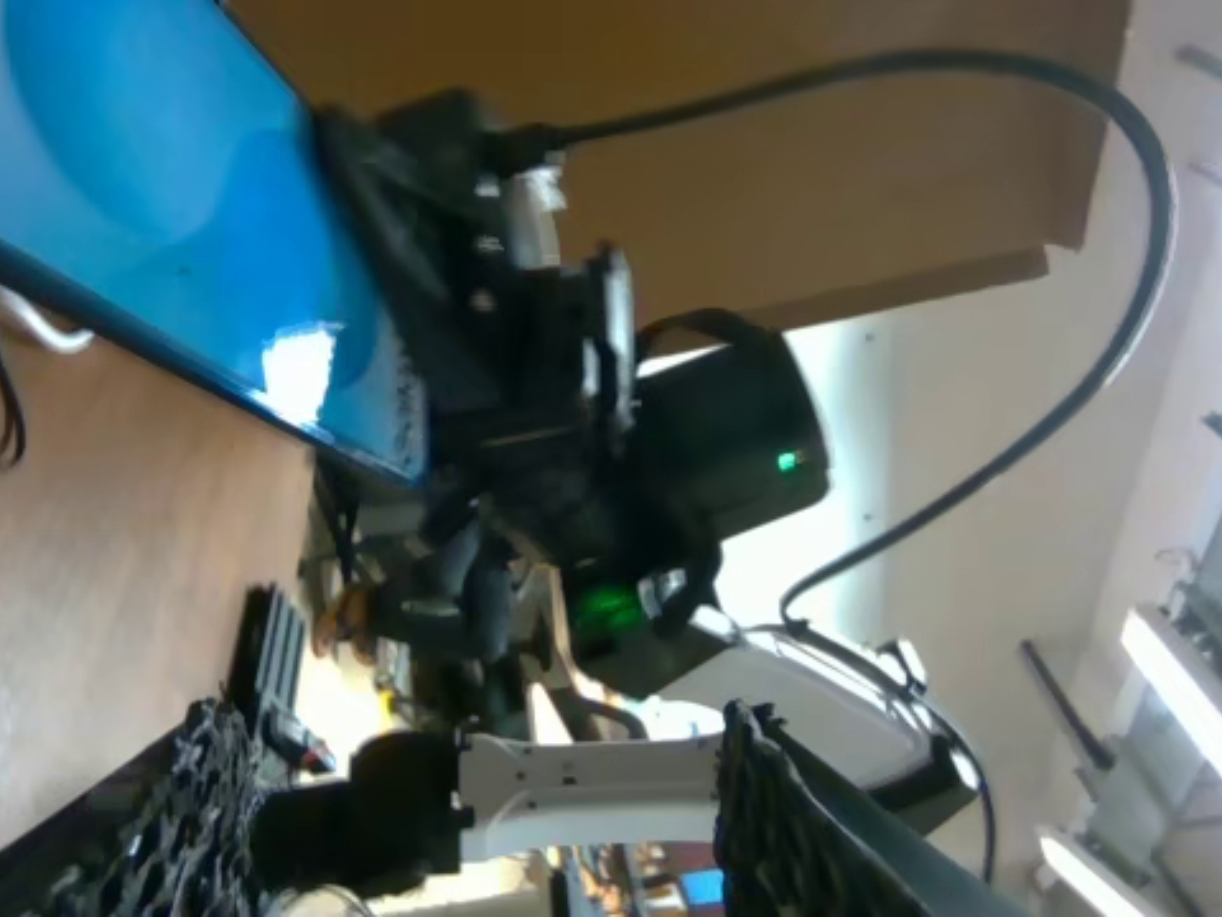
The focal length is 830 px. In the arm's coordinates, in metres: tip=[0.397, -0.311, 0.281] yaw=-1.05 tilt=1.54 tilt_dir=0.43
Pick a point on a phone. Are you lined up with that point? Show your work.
Phone: at (67, 136)
Where the gripper would land if lowered straight down: left of the picture
Gap right in the picture: about -0.073 m (measured in the arm's xy plane; from this camera angle, the point appears right of the landing spot)
Gap up in the picture: about 0.065 m
Picture right, in the arm's axes = (cos(yaw), sin(yaw)) = (cos(-1.05), sin(-1.05)) = (0.498, -0.867)
Picture up, in the arm's axes = (-sin(yaw), cos(yaw)) = (0.867, 0.498)
Move = gap right * picture right + gap up * picture up = -0.073 * (0.498, -0.867) + 0.065 * (0.867, 0.498) = (0.020, 0.096) m
Goal = tip + move = (0.397, -0.311) + (0.020, 0.096) = (0.417, -0.215) m
Distance to move = sqrt(0.020^2 + 0.096^2) = 0.098 m
Lined up (within 0.02 m)? 0.098 >= 0.02, so no
